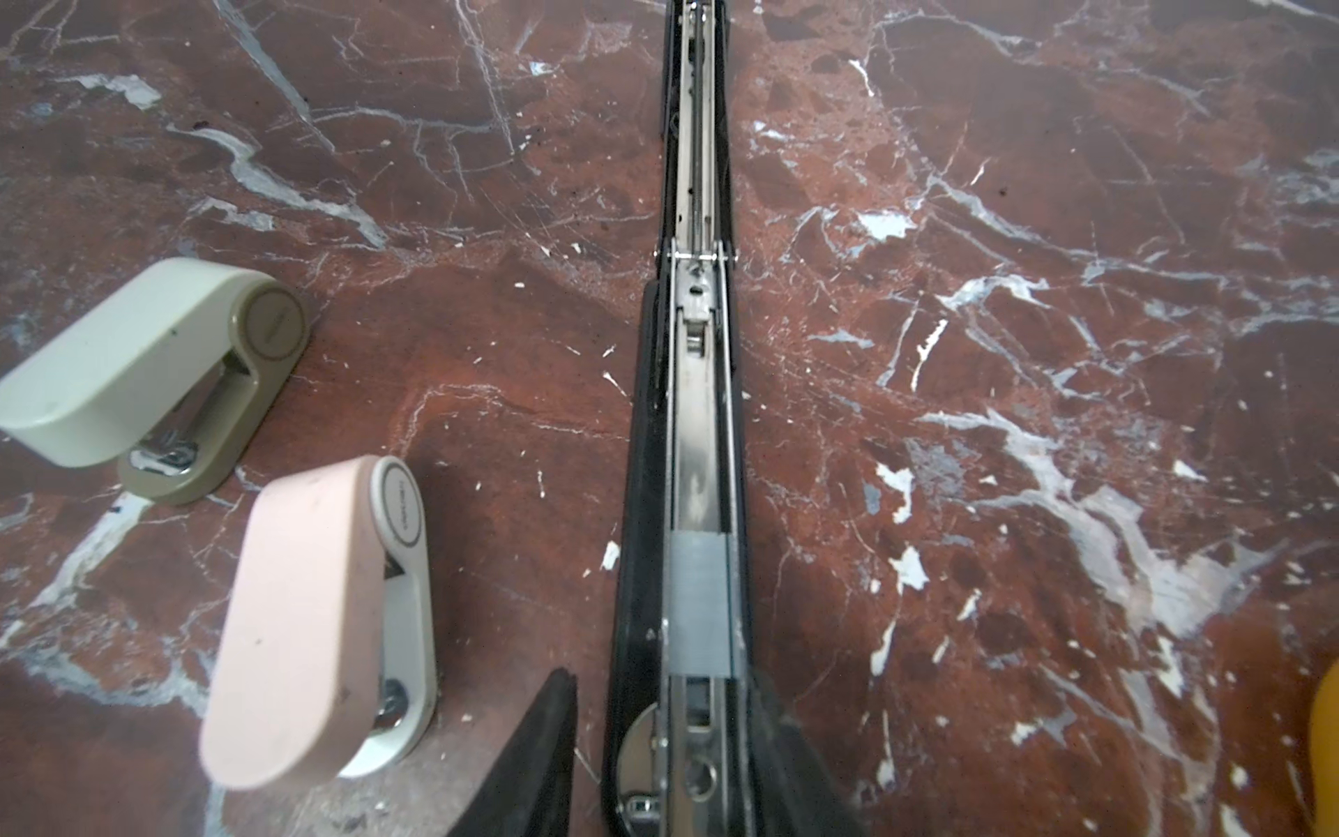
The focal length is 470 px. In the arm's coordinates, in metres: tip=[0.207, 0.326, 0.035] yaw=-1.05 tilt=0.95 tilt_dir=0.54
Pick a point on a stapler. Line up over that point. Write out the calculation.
Stapler: pixel (323, 690)
Going straight down, the gripper lands at: (646, 691)
Gap right in the picture ≈ -0.057 m
Gap up in the picture ≈ 0.001 m
Picture right, in the arm's axes = (cos(yaw), sin(yaw)) = (cos(-1.05), sin(-1.05)) = (0.498, -0.867)
Picture up, in the arm's axes = (-sin(yaw), cos(yaw)) = (0.867, 0.498)
Move = gap right × picture right + gap up × picture up = -0.057 × (0.498, -0.867) + 0.001 × (0.867, 0.498) = (-0.028, 0.050) m
New position = tip + move = (0.207, 0.326) + (-0.028, 0.050) = (0.179, 0.376) m
Distance to move = √((-0.028)² + 0.050²) = 0.057 m
Lined up before moving (within 0.02 m)? 0.057 ≥ 0.02, so no
